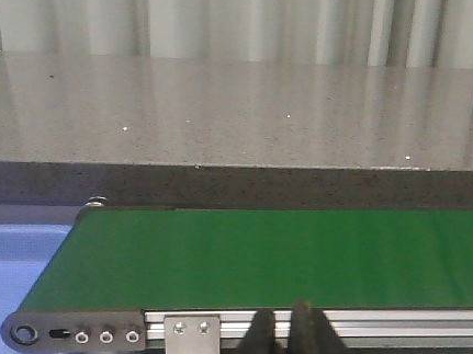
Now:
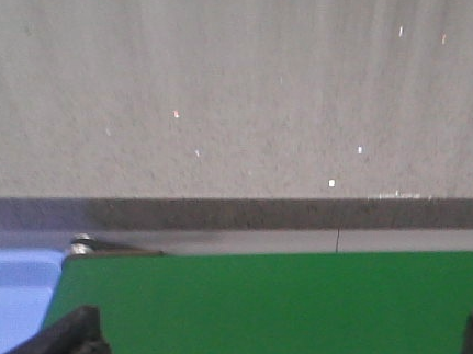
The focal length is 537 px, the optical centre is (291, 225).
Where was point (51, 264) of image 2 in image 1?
[58, 233]
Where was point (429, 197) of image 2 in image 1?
[428, 169]
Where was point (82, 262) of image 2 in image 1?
[98, 212]
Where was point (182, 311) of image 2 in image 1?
[195, 242]
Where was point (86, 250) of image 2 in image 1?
[101, 205]
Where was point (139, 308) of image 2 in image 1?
[153, 240]
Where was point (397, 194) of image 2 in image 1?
[398, 167]
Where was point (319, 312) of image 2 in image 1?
[329, 245]
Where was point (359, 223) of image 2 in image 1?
[363, 196]
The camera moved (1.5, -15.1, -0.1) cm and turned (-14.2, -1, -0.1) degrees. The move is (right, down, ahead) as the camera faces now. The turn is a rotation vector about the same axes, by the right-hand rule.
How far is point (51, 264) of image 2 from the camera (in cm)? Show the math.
Match in image 1: (58, 233)
Lens distortion: small
With the camera's turn undone = (58, 233) rotated by (14.2, 1, 0.1) degrees = (63, 98)
Parallax in y = 98 - 264 = -166 px
Pixels from centre = 98 - 225 = -127 px
Depth = (focal length * move down - pixels from centre * move ahead) / parallax = (537 * (-15.1) - (-127) * (-0.1)) / (-166) = (-8108.7 - 12.7) / (-166) = -8121.4 / (-166) = 48.9 cm
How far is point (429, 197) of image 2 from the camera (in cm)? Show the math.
Match in image 1: (428, 169)
Lens distortion: small
With the camera's turn undone = (428, 169) rotated by (14.2, 1, 0.1) degrees = (447, 28)
Parallax in y = 28 - 197 = -169 px
Pixels from centre = 28 - 225 = -197 px
Depth = (focal length * move down - pixels from centre * move ahead) / parallax = (537 * (-15.1) - (-197) * (-0.1)) / (-169) = (-8108.7 - 19.7) / (-169) = -8128.4 / (-169) = 48.1 cm
